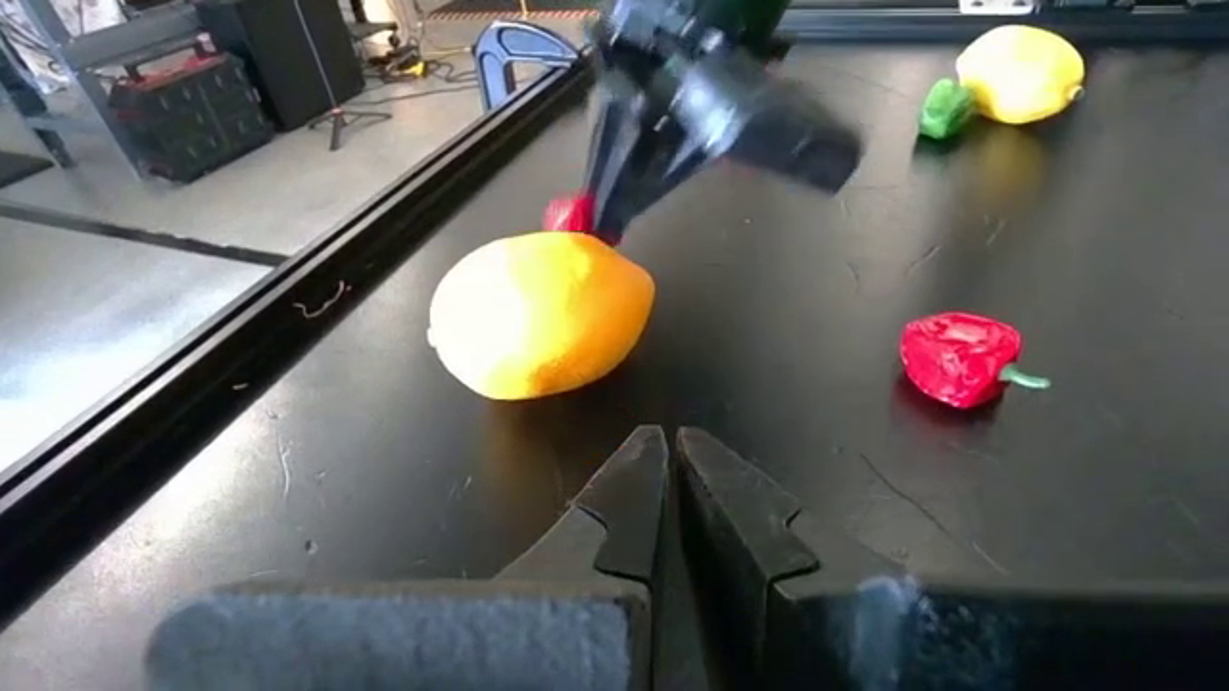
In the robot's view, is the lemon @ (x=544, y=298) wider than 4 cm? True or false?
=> true
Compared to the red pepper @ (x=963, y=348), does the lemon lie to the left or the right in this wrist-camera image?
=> left
